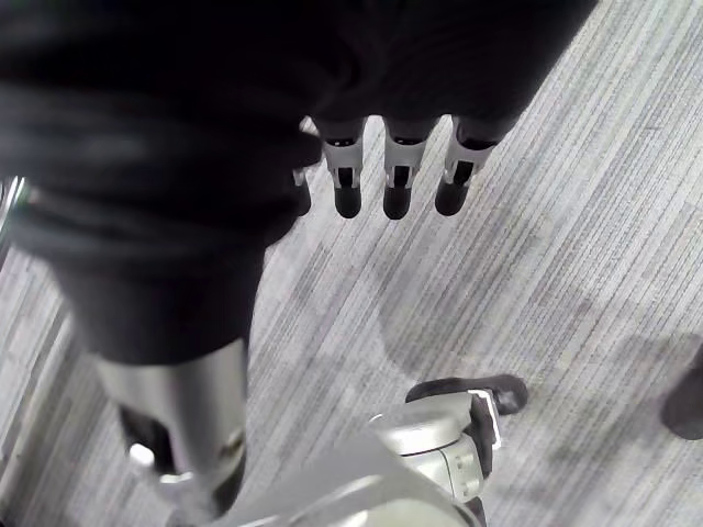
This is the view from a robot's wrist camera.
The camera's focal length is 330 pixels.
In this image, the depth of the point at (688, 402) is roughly 0.466 m.
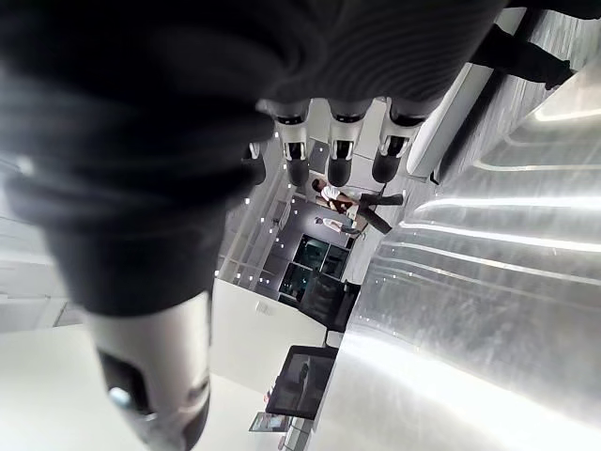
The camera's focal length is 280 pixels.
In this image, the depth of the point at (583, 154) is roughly 0.190 m.
